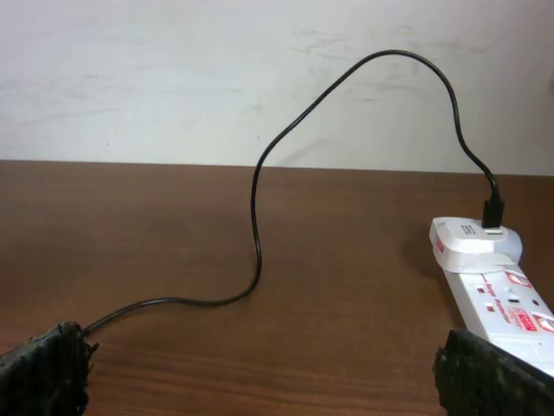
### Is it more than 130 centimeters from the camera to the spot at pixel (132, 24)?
No.

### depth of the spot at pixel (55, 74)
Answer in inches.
22.9 inches.

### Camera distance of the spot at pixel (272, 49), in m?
0.543 meters.

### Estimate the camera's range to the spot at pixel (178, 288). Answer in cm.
36.9 centimeters.

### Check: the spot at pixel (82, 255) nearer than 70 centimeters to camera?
Yes.

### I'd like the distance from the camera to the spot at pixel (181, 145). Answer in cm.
62.2 centimeters.

